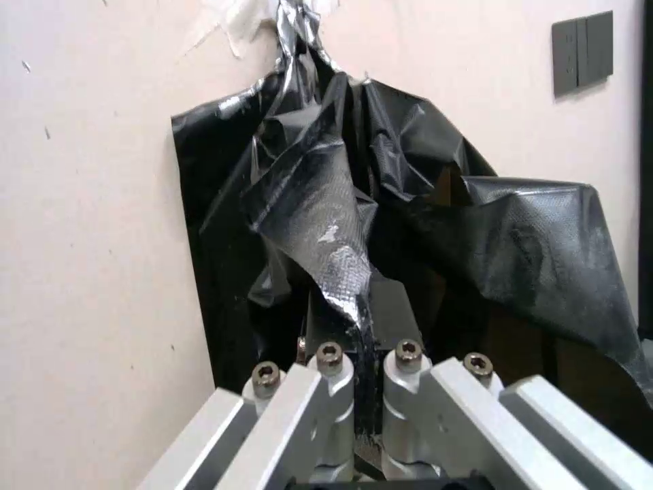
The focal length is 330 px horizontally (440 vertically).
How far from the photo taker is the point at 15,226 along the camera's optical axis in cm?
28.4

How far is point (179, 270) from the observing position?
0.342 m

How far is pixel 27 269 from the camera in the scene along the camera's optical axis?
291 mm

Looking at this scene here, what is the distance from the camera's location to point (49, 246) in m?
0.295

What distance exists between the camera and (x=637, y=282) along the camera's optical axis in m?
0.504

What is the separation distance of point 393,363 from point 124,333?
317 mm

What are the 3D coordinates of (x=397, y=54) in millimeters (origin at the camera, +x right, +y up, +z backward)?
(85, 176, -395)

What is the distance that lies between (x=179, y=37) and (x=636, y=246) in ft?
2.125

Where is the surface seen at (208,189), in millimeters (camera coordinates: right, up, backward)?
(-117, 46, -329)

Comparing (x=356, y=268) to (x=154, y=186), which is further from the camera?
(x=154, y=186)

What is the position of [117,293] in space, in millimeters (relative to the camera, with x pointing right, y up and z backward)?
(-204, -31, -321)

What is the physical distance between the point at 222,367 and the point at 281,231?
0.258m

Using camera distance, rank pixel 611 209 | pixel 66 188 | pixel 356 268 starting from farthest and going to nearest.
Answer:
pixel 611 209 → pixel 66 188 → pixel 356 268

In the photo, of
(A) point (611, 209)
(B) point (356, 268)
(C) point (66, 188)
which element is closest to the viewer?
(B) point (356, 268)

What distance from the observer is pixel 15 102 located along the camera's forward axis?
277 millimetres

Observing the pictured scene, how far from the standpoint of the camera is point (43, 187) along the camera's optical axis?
29.0cm

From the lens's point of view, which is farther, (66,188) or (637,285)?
(637,285)

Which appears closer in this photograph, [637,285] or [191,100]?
[191,100]

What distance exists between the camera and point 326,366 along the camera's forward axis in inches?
3.97

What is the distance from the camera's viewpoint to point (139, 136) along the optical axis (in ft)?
1.027

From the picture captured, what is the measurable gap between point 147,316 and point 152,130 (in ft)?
0.457

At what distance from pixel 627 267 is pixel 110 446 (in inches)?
27.80

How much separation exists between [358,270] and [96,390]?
1.056ft
